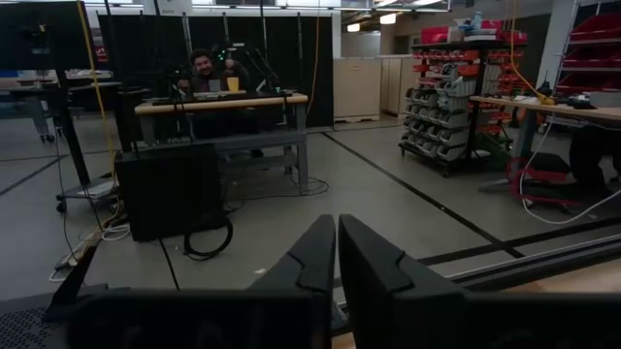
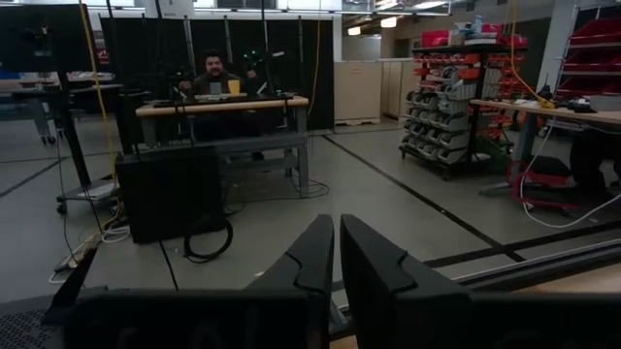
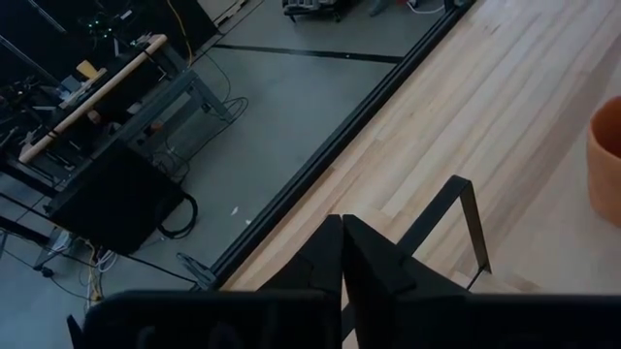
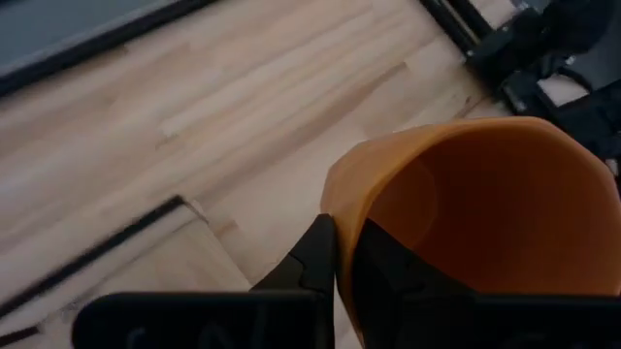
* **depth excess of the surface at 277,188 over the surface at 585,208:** 0.3 m
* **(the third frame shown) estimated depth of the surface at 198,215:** 2.3 m
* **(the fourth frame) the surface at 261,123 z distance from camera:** 0.5 m
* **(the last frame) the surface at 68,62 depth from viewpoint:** 0.4 m
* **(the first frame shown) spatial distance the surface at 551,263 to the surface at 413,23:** 6.1 m
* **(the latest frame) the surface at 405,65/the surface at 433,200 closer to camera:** The surface at 433,200
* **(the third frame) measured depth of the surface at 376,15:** 3.1 m
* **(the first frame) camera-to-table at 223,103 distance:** 2.3 m
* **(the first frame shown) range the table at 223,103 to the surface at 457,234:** 2.0 m
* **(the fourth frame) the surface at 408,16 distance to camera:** 0.6 m
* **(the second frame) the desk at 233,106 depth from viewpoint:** 2.4 m
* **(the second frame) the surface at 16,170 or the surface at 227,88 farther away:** The surface at 16,170
